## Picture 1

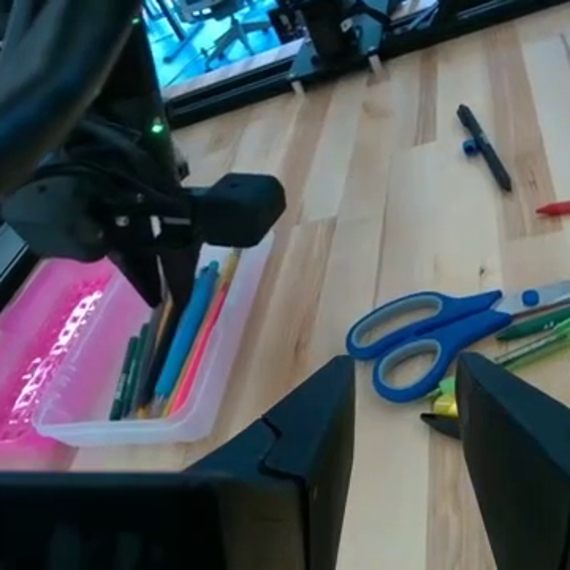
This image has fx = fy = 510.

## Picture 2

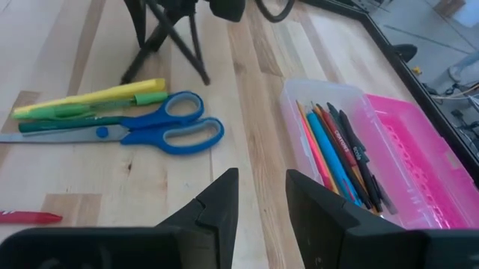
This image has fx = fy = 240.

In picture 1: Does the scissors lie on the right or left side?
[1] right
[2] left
[1] right
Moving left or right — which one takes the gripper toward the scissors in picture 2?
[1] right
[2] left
[2] left
